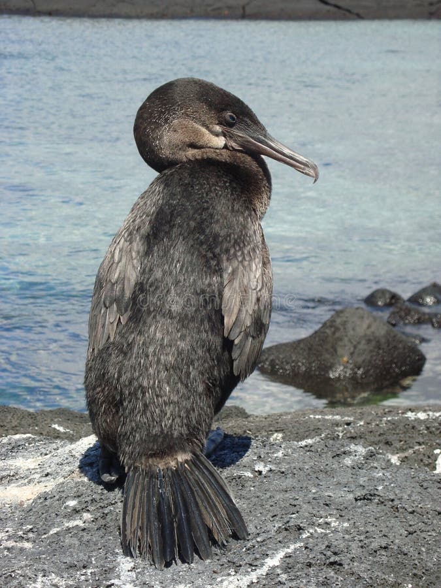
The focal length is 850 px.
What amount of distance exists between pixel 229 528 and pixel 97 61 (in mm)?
18356

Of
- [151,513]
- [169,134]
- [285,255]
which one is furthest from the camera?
[285,255]

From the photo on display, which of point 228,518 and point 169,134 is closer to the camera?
point 228,518

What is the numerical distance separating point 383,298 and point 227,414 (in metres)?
3.80

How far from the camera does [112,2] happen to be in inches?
933

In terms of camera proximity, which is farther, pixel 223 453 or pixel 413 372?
pixel 413 372

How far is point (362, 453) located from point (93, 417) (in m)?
1.24

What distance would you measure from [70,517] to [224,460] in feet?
2.39

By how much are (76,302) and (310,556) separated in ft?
18.3

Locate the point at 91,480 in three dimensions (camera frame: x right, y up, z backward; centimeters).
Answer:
(-51, -74, -336)

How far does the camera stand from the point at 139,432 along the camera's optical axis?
2.96 metres

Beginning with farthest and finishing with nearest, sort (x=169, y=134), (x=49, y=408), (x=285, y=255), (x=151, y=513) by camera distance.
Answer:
1. (x=285, y=255)
2. (x=49, y=408)
3. (x=169, y=134)
4. (x=151, y=513)

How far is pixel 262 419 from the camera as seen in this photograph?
15.0 ft

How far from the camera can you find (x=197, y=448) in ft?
9.78

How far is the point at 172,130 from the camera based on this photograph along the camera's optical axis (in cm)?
346

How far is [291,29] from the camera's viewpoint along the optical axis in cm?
2484

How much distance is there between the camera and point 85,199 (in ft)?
35.6

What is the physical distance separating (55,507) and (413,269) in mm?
7095

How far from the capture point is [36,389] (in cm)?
650

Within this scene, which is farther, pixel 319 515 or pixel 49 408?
pixel 49 408

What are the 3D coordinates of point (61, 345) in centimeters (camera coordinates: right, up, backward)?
(-136, -44, -723)

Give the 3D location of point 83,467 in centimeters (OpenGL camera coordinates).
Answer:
(-57, -72, -350)

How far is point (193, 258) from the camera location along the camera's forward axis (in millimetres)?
3184
